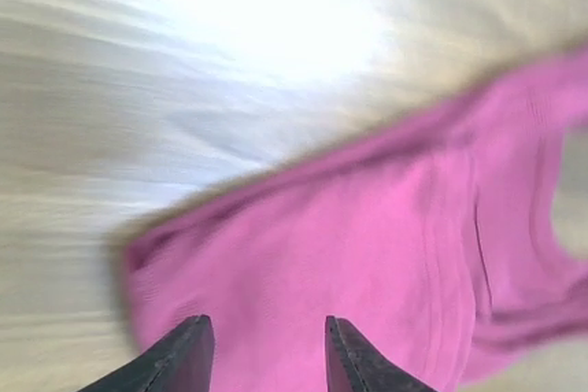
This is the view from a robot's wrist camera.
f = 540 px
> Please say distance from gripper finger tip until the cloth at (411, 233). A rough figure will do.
14 centimetres.
